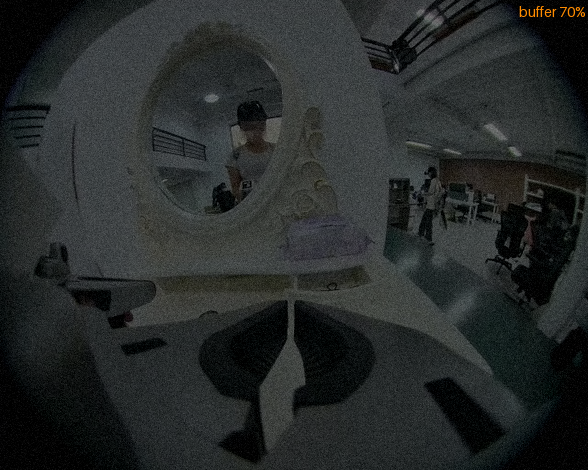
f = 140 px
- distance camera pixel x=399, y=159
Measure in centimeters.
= 285.6
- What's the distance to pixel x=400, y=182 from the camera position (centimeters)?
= 293.8
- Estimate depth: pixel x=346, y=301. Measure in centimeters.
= 20.1
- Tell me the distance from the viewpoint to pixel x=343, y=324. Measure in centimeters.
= 6.2
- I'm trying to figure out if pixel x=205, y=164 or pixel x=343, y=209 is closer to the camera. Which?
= pixel x=343, y=209
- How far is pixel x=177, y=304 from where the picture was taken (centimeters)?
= 28.1
